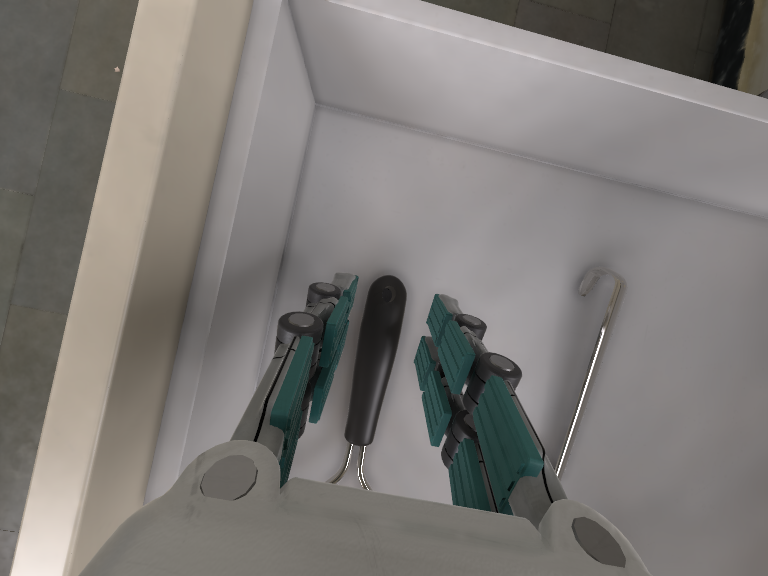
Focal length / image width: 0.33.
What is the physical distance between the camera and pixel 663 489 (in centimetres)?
22.1

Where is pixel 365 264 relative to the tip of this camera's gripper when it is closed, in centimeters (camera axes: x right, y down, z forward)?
(-1.6, -4.4, 5.8)

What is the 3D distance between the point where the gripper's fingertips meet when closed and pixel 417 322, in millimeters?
65

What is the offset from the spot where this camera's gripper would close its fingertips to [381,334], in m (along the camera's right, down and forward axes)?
(-0.004, 0.004, 0.034)

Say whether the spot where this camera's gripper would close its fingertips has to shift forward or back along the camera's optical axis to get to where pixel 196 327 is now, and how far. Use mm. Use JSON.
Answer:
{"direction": "back", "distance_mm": 25}

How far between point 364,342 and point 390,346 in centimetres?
1.7

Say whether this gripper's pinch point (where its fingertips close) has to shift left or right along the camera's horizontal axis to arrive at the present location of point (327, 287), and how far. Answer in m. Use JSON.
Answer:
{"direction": "left", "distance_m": 0.028}

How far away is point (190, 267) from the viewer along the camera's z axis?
0.392 feet

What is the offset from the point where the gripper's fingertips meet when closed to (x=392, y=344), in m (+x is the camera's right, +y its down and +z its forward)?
(0.004, 0.011, 0.036)

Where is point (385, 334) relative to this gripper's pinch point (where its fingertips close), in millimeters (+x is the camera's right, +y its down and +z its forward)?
(-1, 4, 34)

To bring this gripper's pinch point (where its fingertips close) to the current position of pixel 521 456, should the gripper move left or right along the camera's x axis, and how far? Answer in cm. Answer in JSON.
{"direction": "right", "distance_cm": 3.0}

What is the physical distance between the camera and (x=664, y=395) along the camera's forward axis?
22.1 centimetres

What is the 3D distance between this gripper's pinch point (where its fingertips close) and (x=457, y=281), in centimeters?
8.8

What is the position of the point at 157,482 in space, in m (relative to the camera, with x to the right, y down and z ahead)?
(-0.099, 0.085, 0.121)

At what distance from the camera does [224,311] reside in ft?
0.435

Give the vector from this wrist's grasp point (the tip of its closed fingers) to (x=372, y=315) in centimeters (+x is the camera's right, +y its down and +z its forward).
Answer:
(-1.0, -0.8, 3.6)

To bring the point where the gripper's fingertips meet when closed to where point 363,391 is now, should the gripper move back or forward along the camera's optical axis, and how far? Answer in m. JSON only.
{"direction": "forward", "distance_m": 0.032}

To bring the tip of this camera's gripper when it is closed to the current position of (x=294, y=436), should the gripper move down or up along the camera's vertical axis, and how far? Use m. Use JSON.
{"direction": "down", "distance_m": 0.021}

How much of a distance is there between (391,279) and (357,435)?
0.338 ft

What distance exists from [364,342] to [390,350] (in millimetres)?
18
